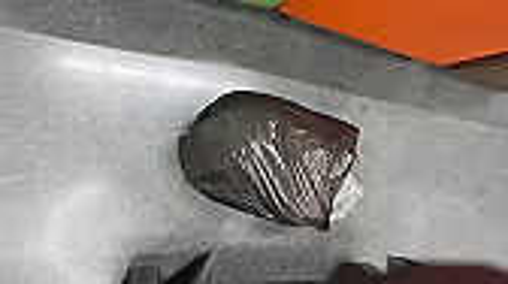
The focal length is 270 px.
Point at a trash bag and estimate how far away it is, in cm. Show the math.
Location: (252, 161)
Edges: (251, 213), (289, 101)
Apparent size = √((289 − 251)² + (213 − 101)²) = 118 px
True size ≈ 23.1 cm
Depth = focal length × true size / apparent size = 270 × 23.1 / 118 = 52.9 cm
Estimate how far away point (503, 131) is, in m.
1.204
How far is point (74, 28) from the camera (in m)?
0.568
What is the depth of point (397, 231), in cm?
93.8
